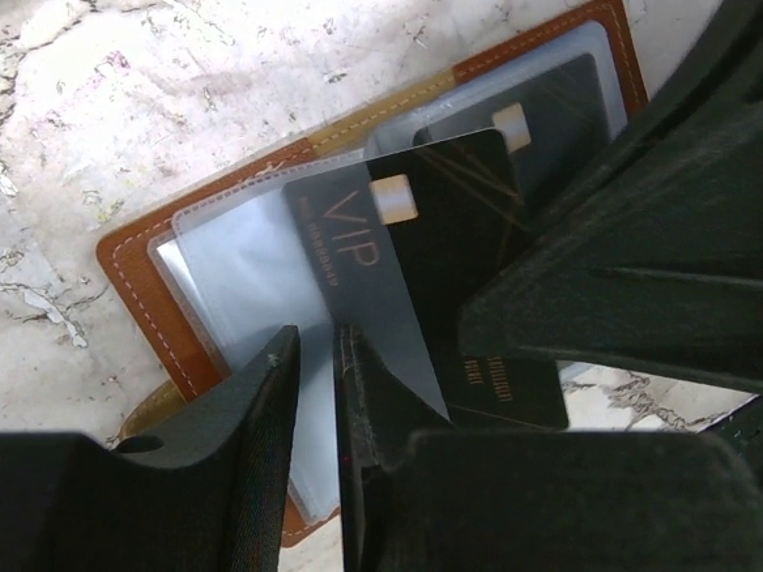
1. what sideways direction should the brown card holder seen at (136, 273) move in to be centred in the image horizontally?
Right
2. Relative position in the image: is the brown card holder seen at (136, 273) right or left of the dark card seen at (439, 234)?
Left
